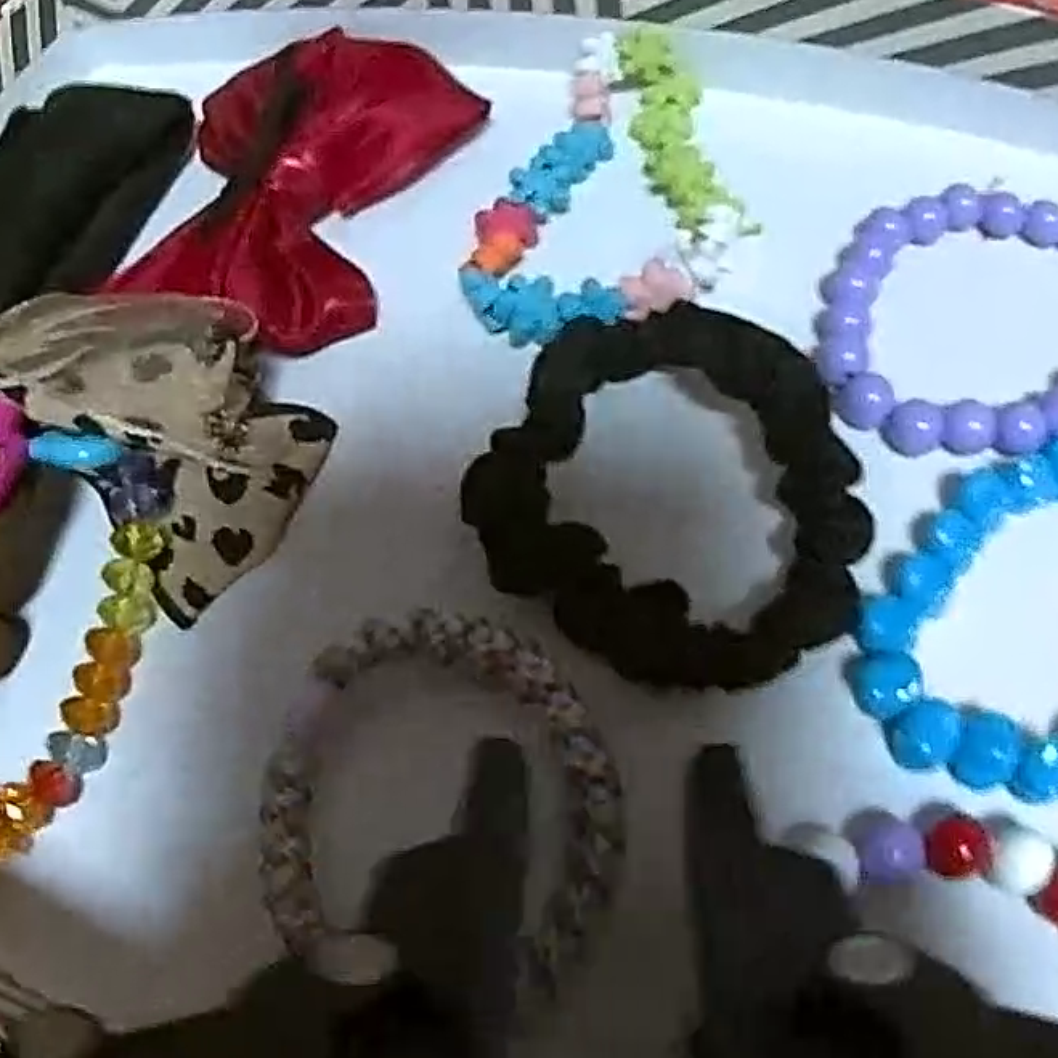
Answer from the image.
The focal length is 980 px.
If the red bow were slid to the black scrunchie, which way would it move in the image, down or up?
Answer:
down
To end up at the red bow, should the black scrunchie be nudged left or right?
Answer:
left
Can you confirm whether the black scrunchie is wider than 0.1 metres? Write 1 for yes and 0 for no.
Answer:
0
